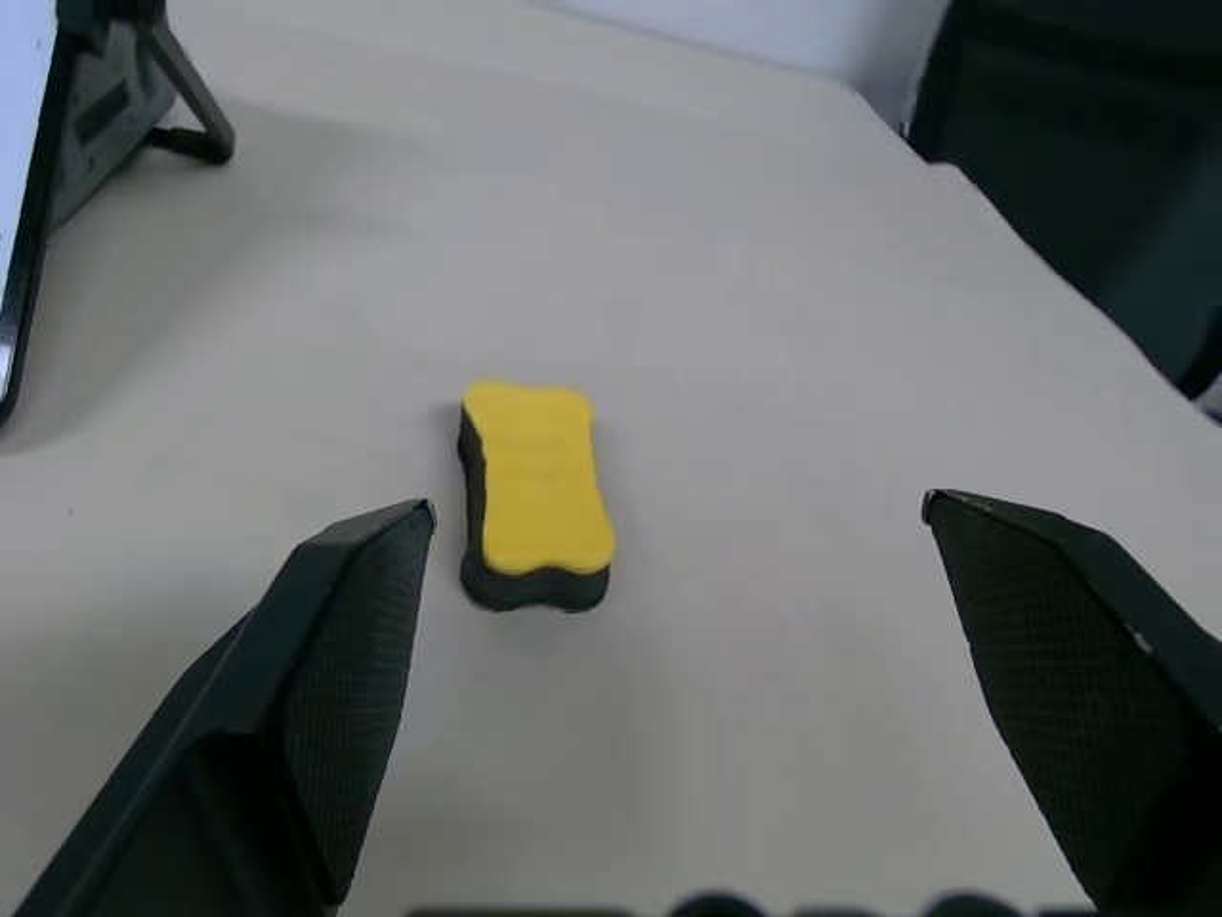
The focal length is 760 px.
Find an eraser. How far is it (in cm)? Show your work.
Pixel: (541, 535)
Endpoints: (467, 497), (601, 495)
Span in pixels = sqrt((601 - 467)^2 + (497 - 495)^2) = 134 px
Real span: about 3.3 cm
Distance from the camera = focal length * real span / span in pixels = 760 * 3.3 / 134 = 18.7 cm
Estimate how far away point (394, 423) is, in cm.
20.8
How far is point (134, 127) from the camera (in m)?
0.251
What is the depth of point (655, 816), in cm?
14.5
